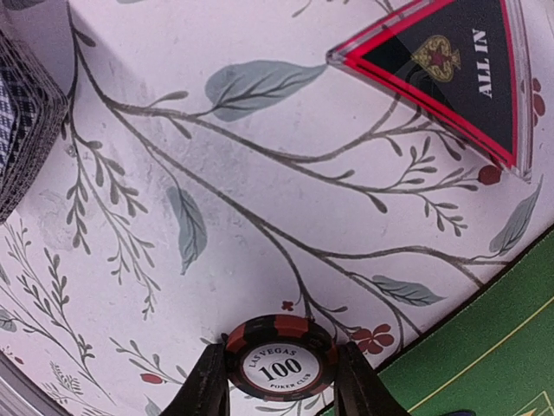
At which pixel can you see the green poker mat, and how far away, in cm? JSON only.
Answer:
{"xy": [493, 347], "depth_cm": 9.2}

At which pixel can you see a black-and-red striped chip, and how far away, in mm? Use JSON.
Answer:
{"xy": [281, 357], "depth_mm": 88}

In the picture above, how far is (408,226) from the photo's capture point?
0.08 meters

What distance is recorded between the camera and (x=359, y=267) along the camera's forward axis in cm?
8.3

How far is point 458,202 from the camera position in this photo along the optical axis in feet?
0.25

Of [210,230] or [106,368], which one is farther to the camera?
[106,368]

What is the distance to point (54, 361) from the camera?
10.7 centimetres

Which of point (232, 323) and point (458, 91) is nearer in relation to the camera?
point (458, 91)

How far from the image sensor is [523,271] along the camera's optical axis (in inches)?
3.18

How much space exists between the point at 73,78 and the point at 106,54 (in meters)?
0.01

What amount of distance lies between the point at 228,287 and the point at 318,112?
0.06 m

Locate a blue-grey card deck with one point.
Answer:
[22,121]

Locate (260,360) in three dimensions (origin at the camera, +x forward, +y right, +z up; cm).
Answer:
(8.8, -0.6, -5.1)

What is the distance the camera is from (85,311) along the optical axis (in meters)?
0.09

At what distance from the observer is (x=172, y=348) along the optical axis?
0.10m

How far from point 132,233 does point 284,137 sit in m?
0.05

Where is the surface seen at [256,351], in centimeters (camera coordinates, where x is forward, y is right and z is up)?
(8.7, -0.7, -4.7)

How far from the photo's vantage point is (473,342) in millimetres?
91

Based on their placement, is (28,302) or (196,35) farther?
(28,302)

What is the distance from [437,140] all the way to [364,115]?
0.073ft
